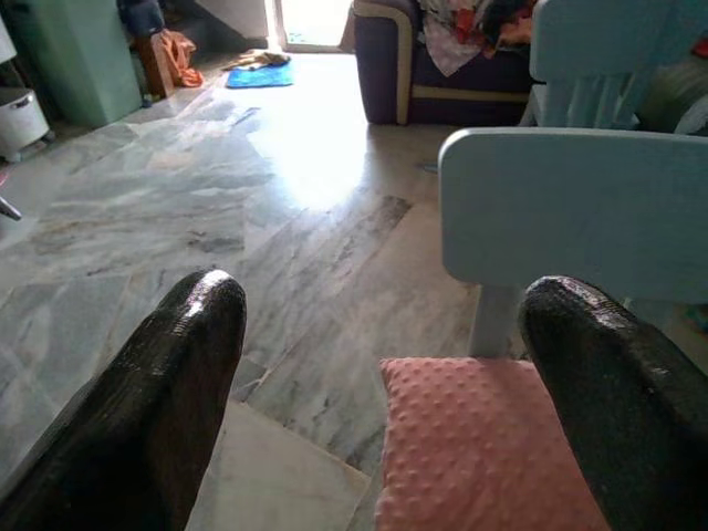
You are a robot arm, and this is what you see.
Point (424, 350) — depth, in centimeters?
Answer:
approx. 104.7cm
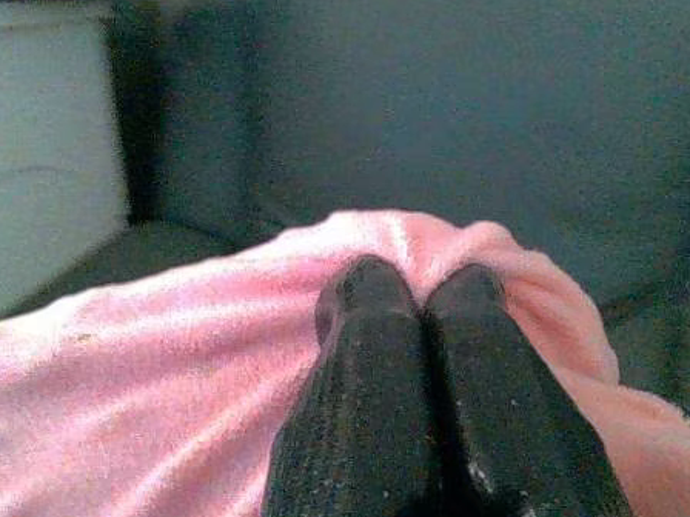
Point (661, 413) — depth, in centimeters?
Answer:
approx. 10.9cm
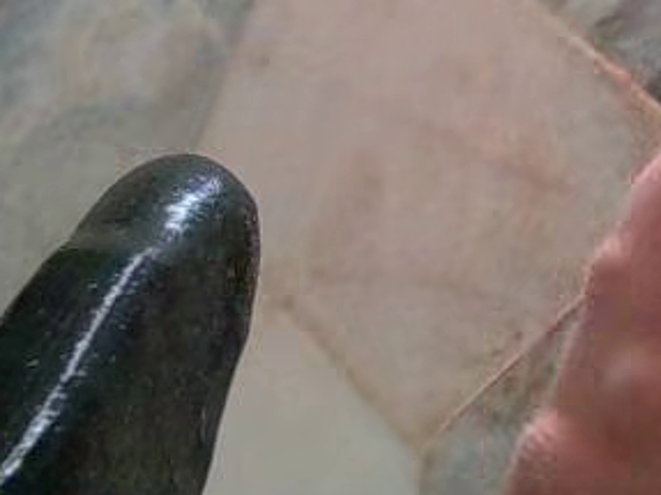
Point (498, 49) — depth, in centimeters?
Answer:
approx. 50.5cm
